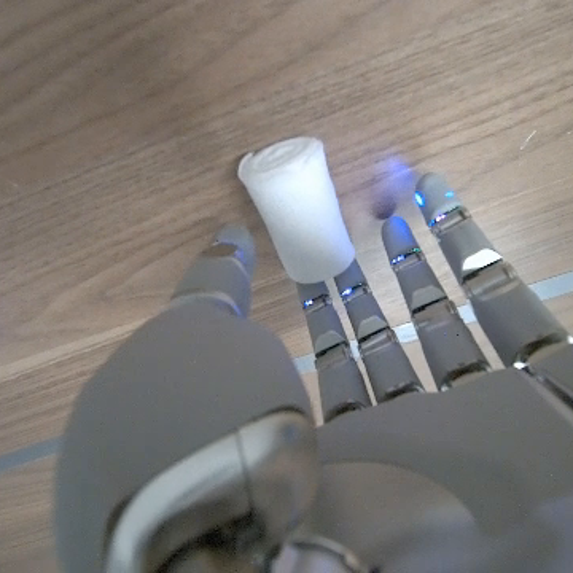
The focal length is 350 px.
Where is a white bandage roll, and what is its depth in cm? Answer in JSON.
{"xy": [284, 172], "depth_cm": 13.0}
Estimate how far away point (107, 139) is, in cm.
14.2
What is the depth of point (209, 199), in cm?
16.2
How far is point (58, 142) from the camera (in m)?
0.140
